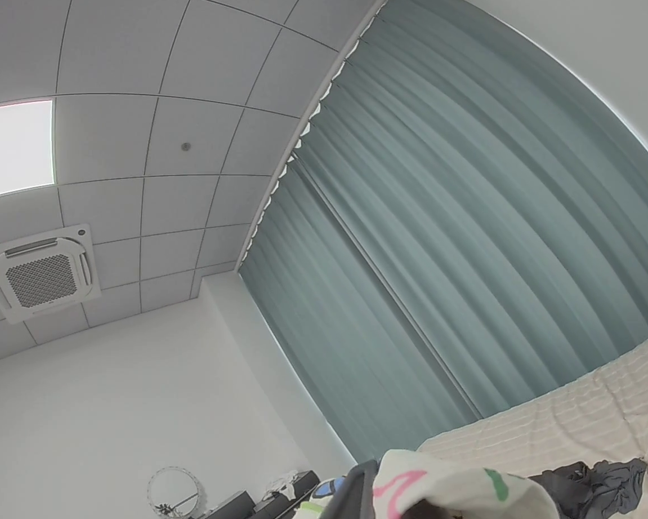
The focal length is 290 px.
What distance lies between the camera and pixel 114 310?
2778 mm

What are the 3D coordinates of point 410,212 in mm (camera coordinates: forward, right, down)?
(1819, 541, -312)

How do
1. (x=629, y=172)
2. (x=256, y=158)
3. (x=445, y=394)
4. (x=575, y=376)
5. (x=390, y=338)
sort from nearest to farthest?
(x=629, y=172) → (x=575, y=376) → (x=445, y=394) → (x=390, y=338) → (x=256, y=158)

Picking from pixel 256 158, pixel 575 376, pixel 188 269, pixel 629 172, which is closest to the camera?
pixel 629 172

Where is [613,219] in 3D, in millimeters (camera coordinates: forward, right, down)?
(982, 1348, -260)

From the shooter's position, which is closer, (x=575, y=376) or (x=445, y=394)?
(x=575, y=376)

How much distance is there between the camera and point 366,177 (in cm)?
204.3

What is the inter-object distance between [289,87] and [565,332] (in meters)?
2.423

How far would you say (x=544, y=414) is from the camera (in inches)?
34.63

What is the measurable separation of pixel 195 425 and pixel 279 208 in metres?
2.268

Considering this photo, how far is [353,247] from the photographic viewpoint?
7.222 feet

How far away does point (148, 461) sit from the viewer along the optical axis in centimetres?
211.0

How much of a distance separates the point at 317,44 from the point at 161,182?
1.478 metres

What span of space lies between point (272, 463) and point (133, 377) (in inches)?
65.97

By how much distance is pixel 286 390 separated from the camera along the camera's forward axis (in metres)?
2.857

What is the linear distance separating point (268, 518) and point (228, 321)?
2.004m

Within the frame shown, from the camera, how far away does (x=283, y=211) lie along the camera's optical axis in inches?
109.72

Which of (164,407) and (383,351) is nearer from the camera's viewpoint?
(383,351)

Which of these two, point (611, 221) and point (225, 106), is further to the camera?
point (225, 106)

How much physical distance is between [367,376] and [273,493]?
1.456m

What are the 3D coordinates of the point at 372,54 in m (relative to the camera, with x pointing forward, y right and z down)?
(1.871, 0.289, -1.464)

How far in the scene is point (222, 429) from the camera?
259.9cm

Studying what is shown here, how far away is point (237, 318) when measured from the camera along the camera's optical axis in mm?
3199
